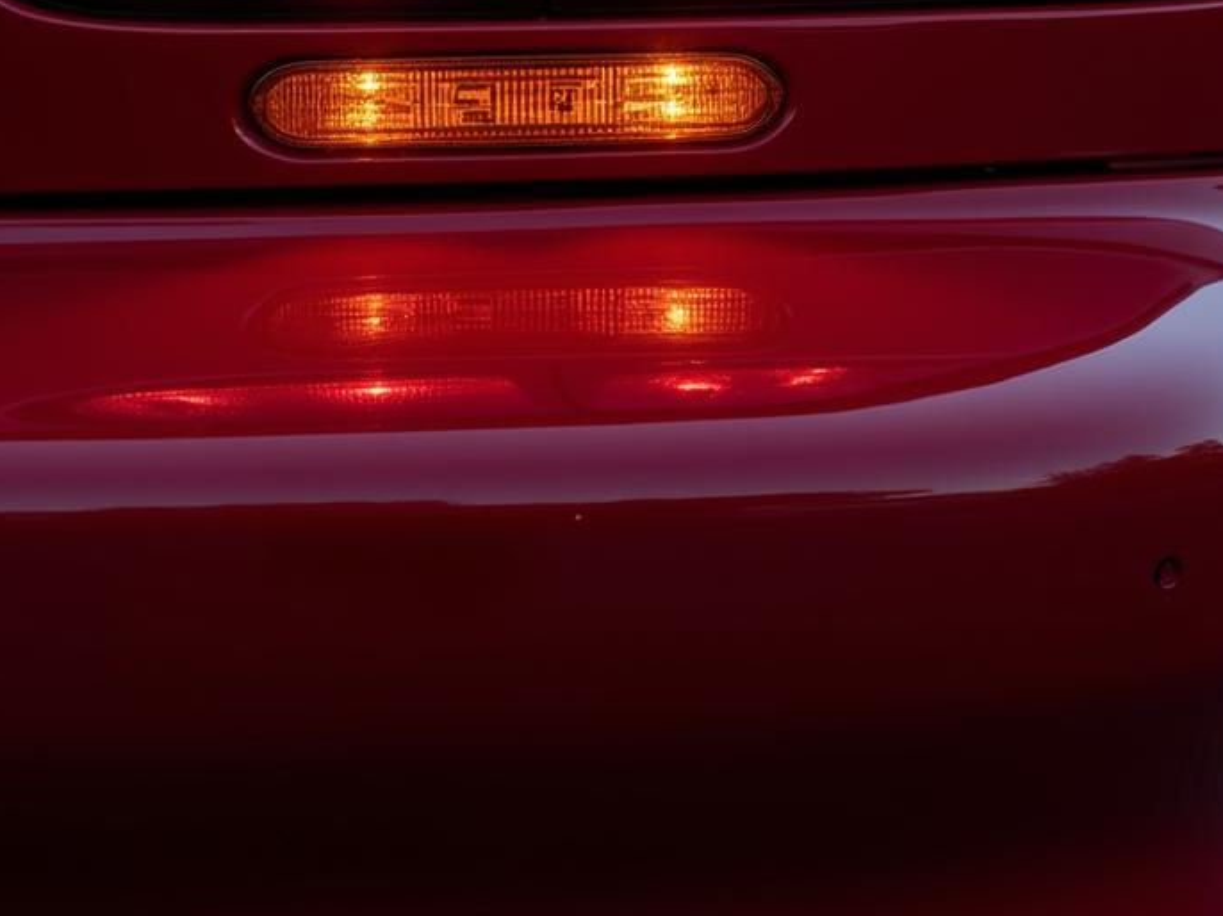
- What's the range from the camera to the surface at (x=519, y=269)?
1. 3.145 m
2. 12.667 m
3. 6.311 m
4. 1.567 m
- 4. 1.567 m
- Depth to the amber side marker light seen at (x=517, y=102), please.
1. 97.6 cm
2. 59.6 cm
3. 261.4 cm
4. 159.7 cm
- 4. 159.7 cm
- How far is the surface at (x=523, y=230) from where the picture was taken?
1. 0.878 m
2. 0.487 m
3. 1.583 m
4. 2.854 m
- 3. 1.583 m
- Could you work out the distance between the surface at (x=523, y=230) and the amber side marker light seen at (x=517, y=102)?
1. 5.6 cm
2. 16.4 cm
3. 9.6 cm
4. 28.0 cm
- 1. 5.6 cm
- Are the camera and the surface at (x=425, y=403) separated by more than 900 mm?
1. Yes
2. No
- 1. Yes
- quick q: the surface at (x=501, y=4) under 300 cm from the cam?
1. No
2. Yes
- 2. Yes
